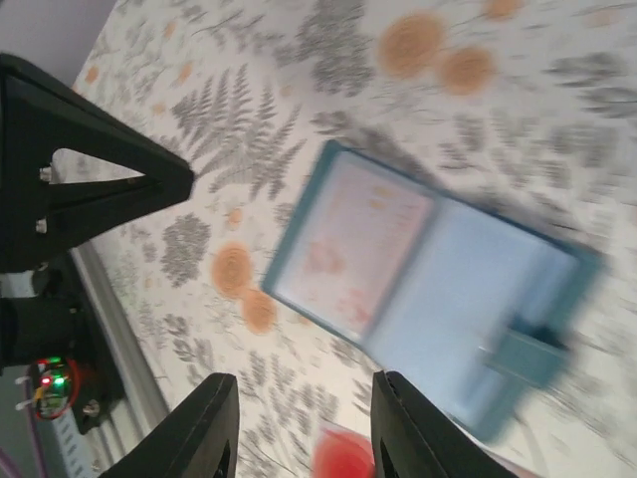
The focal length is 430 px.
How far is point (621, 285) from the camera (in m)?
0.188
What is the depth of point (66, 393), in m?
0.387
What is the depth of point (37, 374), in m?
0.444
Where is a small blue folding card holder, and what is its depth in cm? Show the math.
Position in the image: (421, 276)
Endpoints: (284, 232), (566, 358)
Apparent span = √((566 - 284)² + (358 - 232)²) = 309 px
Real span ≈ 15.8 cm
Depth = focal length × real span / apparent span = 430 × 15.8 / 309 = 22.0 cm
